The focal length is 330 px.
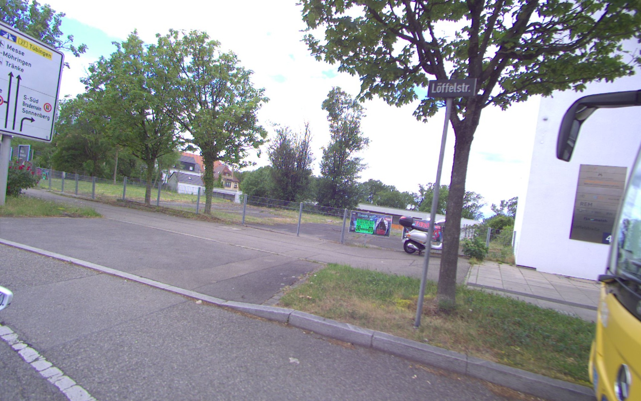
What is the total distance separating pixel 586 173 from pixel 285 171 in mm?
31561

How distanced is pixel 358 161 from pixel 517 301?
34910 mm

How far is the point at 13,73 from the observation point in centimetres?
990

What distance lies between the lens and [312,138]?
3959 cm

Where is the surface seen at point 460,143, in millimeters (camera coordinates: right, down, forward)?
(1918, -880, 4557)

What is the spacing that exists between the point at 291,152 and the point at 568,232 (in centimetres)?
3156

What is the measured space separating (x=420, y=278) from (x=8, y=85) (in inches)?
498

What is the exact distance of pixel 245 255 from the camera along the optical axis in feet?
24.3

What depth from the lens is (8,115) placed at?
9.82 m

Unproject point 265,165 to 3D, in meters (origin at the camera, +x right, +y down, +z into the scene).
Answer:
(-8.03, -6.09, 47.15)

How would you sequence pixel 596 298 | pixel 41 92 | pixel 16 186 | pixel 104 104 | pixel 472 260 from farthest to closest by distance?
pixel 104 104 > pixel 16 186 > pixel 41 92 > pixel 472 260 > pixel 596 298

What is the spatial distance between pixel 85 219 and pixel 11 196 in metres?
4.50

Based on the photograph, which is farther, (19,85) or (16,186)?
(16,186)

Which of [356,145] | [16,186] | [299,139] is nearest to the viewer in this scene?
[16,186]

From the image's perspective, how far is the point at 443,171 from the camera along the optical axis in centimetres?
388

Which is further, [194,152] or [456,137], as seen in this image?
[194,152]

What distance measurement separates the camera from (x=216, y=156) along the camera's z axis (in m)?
14.9

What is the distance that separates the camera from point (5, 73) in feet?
31.5

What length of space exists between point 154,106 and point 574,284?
14.4m

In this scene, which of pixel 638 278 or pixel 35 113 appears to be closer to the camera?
pixel 638 278

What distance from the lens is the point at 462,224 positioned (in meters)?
4.64

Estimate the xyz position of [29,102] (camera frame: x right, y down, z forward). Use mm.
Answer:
(-9230, -3251, 10394)

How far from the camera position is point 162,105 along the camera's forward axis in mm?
13313
